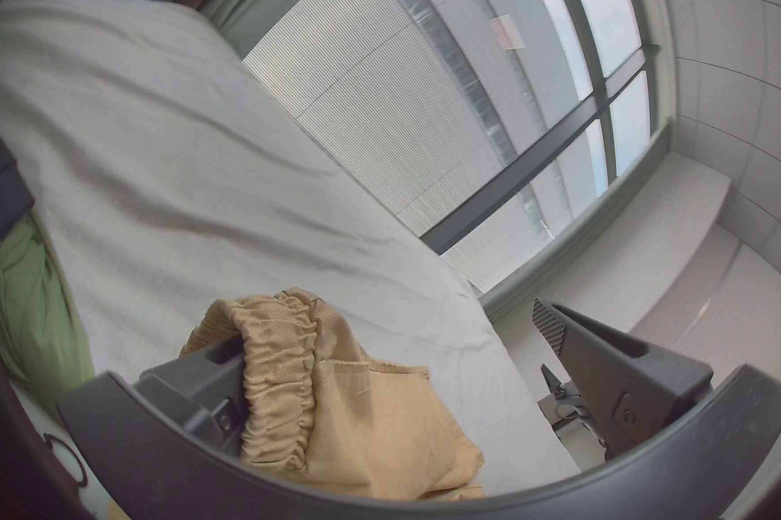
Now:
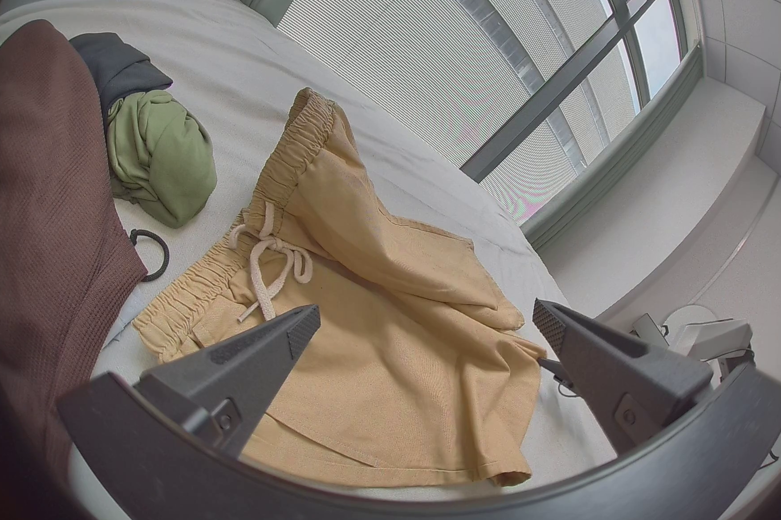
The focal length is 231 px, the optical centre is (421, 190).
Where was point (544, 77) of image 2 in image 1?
[517, 151]
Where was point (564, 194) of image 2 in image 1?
[526, 266]
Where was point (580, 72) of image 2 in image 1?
[553, 152]
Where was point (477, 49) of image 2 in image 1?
[455, 116]
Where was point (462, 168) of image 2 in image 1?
[424, 237]
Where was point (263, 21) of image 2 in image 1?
[229, 51]
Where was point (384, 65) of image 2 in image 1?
[354, 120]
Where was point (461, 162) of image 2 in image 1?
[423, 229]
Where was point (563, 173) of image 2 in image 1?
[527, 245]
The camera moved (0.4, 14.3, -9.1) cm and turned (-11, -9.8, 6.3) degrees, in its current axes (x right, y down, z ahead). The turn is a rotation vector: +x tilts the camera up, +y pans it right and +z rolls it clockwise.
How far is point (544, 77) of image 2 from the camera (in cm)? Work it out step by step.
In image 1: (517, 151)
Lens distortion: too large to triangulate
Depth ~ 129.2 cm
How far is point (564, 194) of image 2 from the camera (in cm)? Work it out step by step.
In image 1: (526, 266)
Lens distortion: too large to triangulate
Depth ~ 165.6 cm
